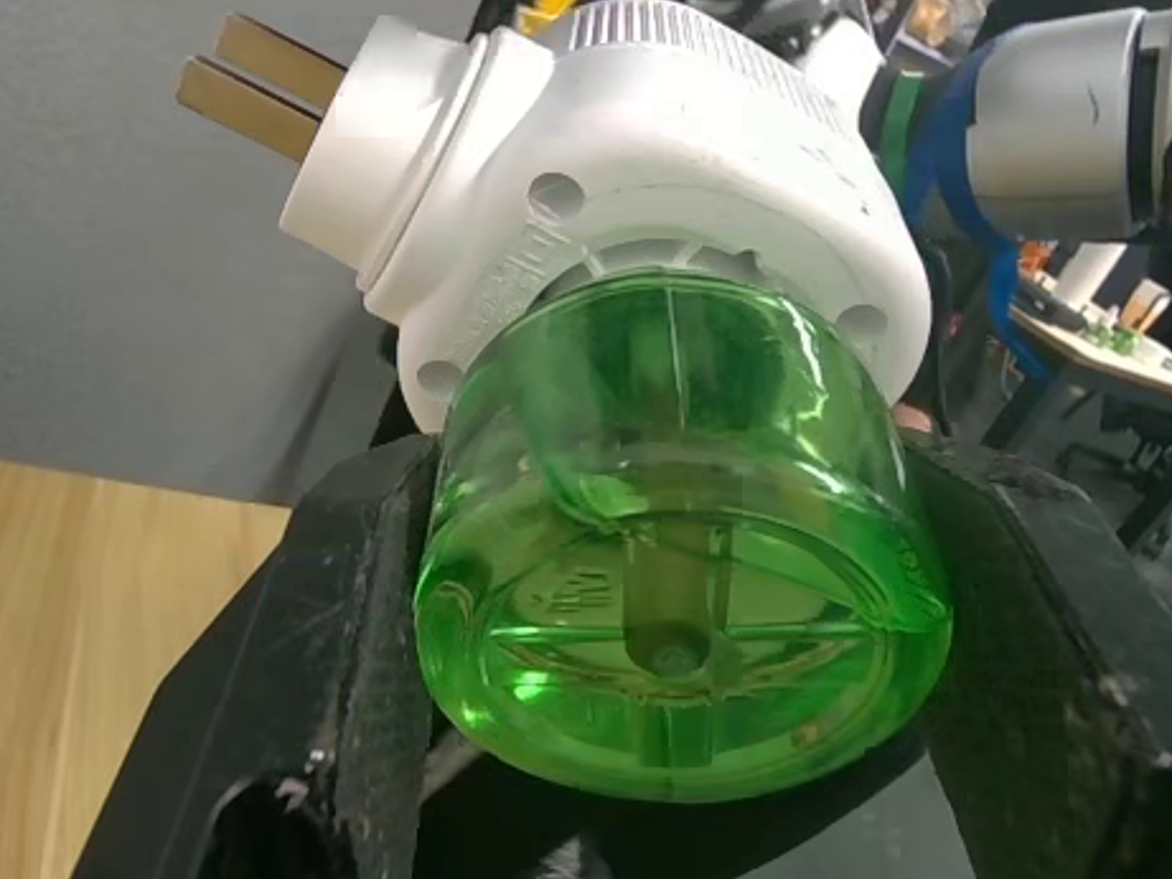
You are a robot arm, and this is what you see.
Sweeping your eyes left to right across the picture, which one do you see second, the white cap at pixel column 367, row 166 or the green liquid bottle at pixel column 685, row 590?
the green liquid bottle
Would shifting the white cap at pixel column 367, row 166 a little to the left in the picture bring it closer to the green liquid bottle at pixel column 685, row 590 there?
no
